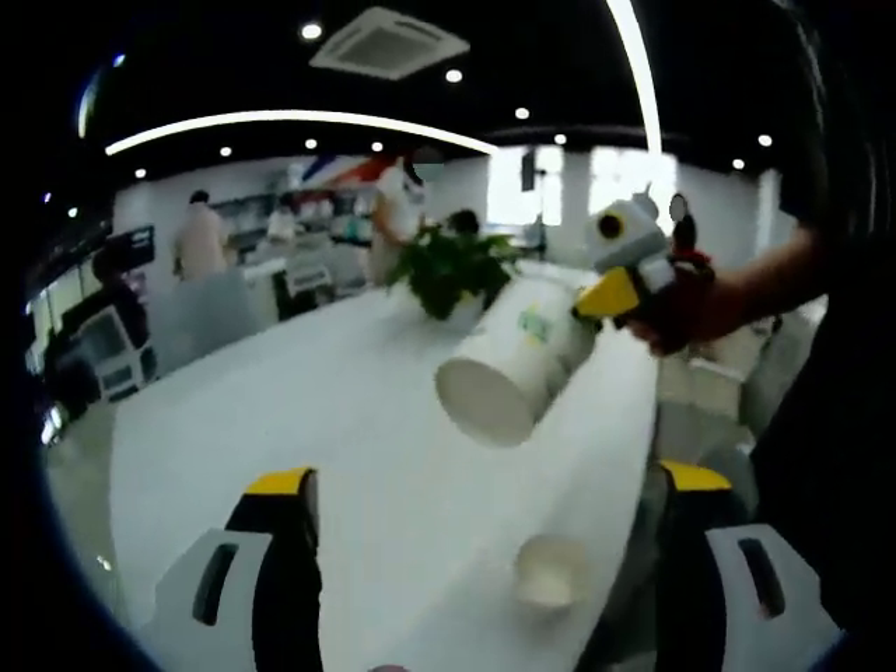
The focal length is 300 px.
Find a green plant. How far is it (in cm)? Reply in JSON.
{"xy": [443, 266], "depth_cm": 71.3}
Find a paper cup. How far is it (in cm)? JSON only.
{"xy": [552, 567], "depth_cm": 19.2}
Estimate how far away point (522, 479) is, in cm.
39.6
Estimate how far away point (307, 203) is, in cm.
403.7
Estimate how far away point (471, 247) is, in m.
0.768
